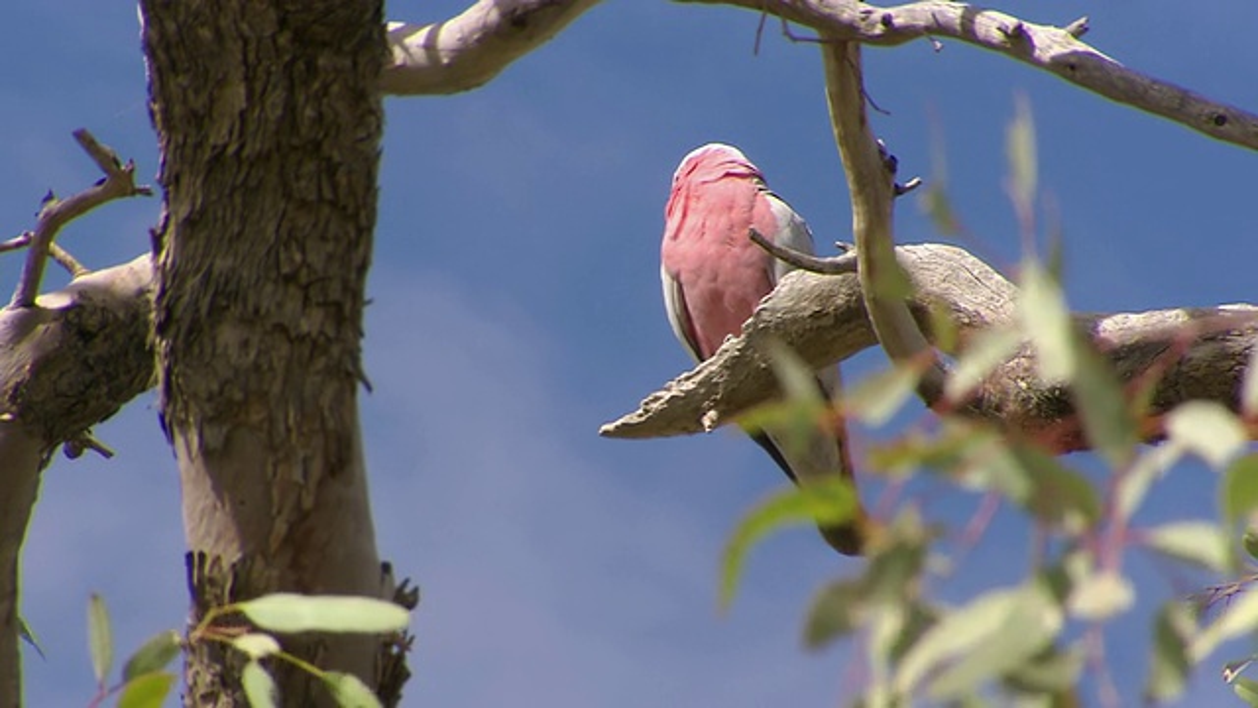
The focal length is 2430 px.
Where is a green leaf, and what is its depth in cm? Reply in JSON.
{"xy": [325, 614], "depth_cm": 124.7}
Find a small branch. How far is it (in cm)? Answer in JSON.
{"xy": [873, 219], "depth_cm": 183.8}
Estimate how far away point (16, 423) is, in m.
1.83
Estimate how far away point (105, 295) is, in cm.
194.3
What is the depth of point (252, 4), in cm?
149.4
